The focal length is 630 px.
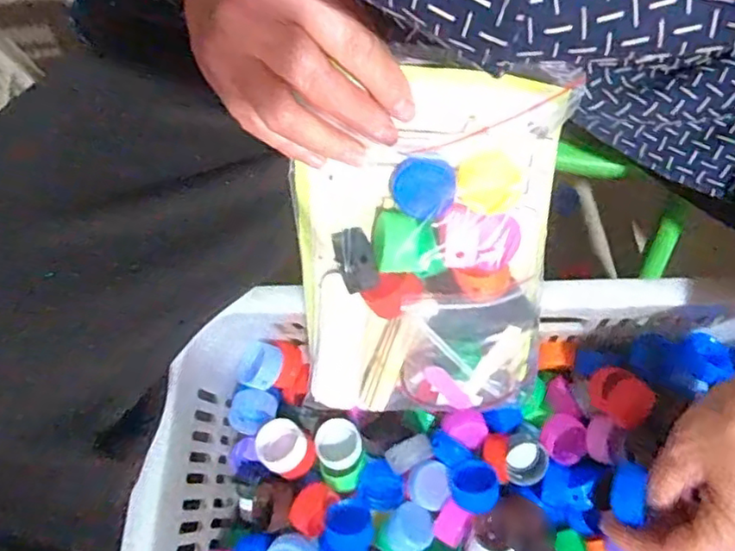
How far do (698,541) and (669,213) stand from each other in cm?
33.9

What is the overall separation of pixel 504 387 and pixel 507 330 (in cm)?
4.7

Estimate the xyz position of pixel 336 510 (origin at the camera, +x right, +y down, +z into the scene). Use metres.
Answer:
(-0.019, 0.160, 0.449)

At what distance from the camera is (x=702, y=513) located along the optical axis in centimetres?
31.1

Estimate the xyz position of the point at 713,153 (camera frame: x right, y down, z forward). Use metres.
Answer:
(0.195, -0.069, 0.334)

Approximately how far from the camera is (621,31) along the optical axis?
186 millimetres

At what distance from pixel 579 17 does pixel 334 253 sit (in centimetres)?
20.7

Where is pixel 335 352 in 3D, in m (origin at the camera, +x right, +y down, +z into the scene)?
(-0.019, 0.047, 0.398)

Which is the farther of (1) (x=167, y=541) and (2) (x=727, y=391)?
(1) (x=167, y=541)

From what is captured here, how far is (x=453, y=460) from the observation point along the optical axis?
0.449 meters

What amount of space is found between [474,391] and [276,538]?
0.562 ft

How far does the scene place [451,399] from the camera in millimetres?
396

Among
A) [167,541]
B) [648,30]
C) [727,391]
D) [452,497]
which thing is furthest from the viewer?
[452,497]

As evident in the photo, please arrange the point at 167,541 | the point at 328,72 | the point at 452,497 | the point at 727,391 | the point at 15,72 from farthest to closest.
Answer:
the point at 15,72
the point at 452,497
the point at 167,541
the point at 727,391
the point at 328,72

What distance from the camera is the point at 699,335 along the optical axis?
1.382 ft

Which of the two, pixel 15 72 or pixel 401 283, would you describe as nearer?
pixel 401 283

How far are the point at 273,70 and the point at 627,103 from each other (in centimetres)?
17.2

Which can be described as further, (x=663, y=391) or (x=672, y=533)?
(x=663, y=391)

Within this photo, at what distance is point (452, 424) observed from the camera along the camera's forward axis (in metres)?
0.459

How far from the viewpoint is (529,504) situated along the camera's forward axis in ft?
1.514

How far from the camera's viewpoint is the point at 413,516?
0.446 meters

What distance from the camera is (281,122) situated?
28.8 cm

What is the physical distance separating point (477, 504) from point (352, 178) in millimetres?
240
